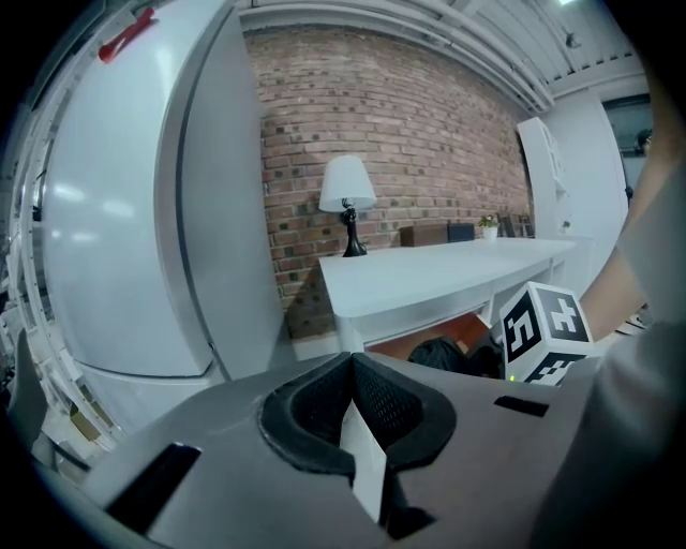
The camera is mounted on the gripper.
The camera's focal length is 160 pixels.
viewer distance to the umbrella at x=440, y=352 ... 19 centimeters
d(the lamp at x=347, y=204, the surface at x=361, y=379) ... 58 centimeters
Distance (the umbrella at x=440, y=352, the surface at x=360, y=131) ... 93 centimeters
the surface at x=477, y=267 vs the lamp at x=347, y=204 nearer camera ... the surface at x=477, y=267
